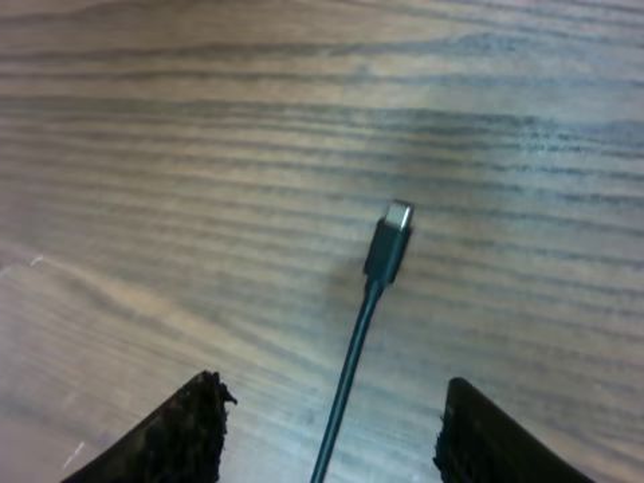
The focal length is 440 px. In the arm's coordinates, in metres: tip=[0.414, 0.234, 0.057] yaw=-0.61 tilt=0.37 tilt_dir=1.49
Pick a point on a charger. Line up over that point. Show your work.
Charger: pixel (370, 290)
Spot straight below the gripper: (375, 316)
Gap right in the picture ≈ -0.001 m
Gap up in the picture ≈ 0.009 m
Picture right, in the arm's axes = (cos(yaw), sin(yaw)) = (cos(-0.61), sin(-0.61)) = (0.820, -0.573)
Picture up, in the arm's axes = (-sin(yaw), cos(yaw)) = (0.573, 0.820)
Move = gap right × picture right + gap up × picture up = -0.001 × (0.820, -0.573) + 0.009 × (0.573, 0.820) = (0.004, 0.008) m
New position = tip + move = (0.414, 0.234) + (0.004, 0.008) = (0.418, 0.242) m
Distance to move = √(0.004² + 0.008²) = 0.009 m
Lined up to begin with (within 0.02 m)? 0.009 < 0.02, so yes
